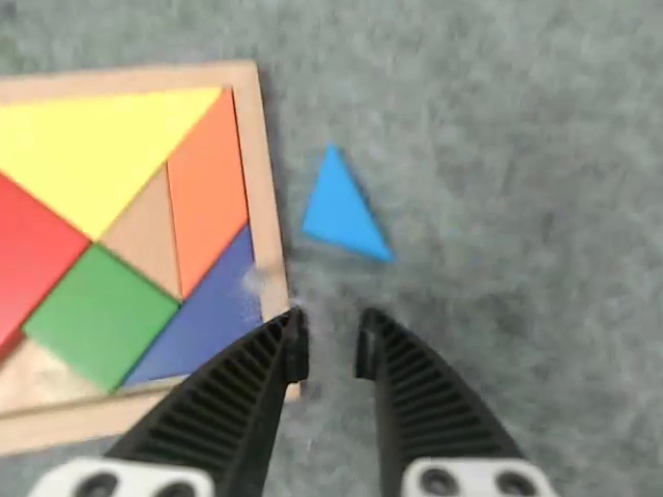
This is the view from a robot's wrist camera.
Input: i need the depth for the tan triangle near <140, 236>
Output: About 0.162 m
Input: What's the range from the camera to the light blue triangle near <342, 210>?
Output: About 0.170 m
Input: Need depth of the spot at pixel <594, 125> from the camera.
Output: About 0.198 m
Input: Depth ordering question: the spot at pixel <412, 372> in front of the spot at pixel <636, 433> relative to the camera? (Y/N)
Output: Y
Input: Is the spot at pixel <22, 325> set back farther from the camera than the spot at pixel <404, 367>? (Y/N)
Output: Y
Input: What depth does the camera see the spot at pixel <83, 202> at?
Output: About 0.160 m
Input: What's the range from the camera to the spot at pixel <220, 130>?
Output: About 0.168 m
